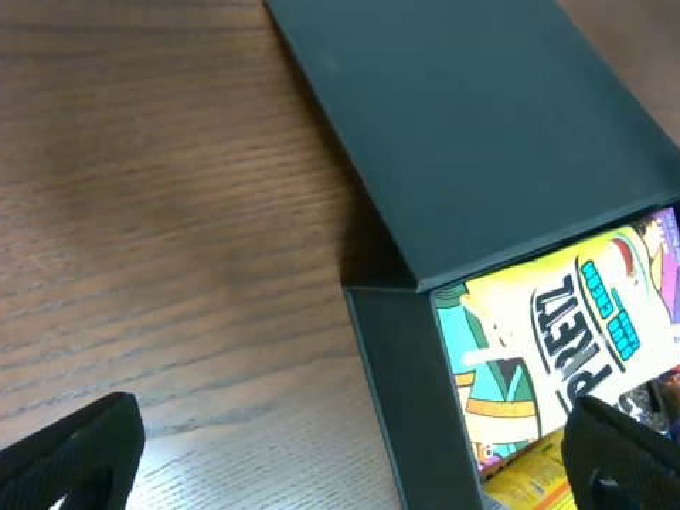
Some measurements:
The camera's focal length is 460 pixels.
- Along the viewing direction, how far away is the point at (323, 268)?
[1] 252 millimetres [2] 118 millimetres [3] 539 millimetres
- 1
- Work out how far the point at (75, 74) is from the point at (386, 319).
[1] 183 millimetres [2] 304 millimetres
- 1
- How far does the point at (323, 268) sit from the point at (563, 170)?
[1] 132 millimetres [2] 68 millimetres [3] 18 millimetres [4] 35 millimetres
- 1
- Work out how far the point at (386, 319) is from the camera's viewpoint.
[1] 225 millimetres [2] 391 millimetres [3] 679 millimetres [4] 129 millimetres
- 1
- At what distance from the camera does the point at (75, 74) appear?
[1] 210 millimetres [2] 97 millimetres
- 1
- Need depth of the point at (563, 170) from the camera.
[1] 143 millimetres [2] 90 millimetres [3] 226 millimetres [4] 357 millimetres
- 3
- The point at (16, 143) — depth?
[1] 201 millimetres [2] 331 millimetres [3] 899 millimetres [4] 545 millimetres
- 1
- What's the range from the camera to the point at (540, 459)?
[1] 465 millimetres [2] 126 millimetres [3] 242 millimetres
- 3
